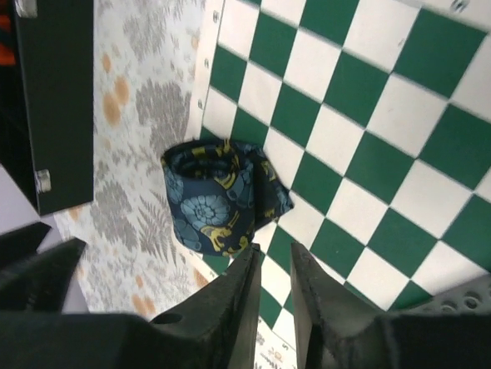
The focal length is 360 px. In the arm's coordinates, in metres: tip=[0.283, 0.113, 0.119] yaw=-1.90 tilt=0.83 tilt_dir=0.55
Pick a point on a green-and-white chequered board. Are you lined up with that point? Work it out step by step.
Green-and-white chequered board: at (438, 137)
Spot straight below the gripper: (393, 180)
Offset right in the image ~ 0.024 m
Offset up in the image ~ 0.031 m
Image right, in the arm's axes = (cos(yaw), sin(yaw)) = (cos(-1.90), sin(-1.90)) = (-0.323, -0.946)
Image up, in the arm's axes = (-sin(yaw), cos(yaw)) = (0.946, -0.323)
Move = offset right * image right + offset up * image up = 0.024 * (-0.323, -0.946) + 0.031 * (0.946, -0.323) = (0.022, -0.033) m
Target = tip + move = (0.283, 0.113) + (0.022, -0.033) = (0.305, 0.080) m
Distance to move = sqrt(0.022**2 + (-0.033)**2) = 0.040 m
Lined up (within 0.02 m)? 0.040 >= 0.02, so no
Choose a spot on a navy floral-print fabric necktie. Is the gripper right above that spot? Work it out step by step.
Navy floral-print fabric necktie: at (225, 191)
Spot straight below the gripper: (393, 180)
Offset right in the image ~ -0.102 m
Offset up in the image ~ -0.017 m
Image right, in the arm's axes = (cos(yaw), sin(yaw)) = (cos(-1.90), sin(-1.90)) = (-0.323, -0.946)
Image up, in the arm's axes = (-sin(yaw), cos(yaw)) = (0.946, -0.323)
Move = offset right * image right + offset up * image up = -0.102 * (-0.323, -0.946) + (-0.017) * (0.946, -0.323) = (0.017, 0.102) m
Target = tip + move = (0.283, 0.113) + (0.017, 0.102) = (0.300, 0.215) m
Distance to move = sqrt(0.017**2 + 0.102**2) = 0.103 m
Lined up (within 0.02 m)? 0.103 >= 0.02, so no
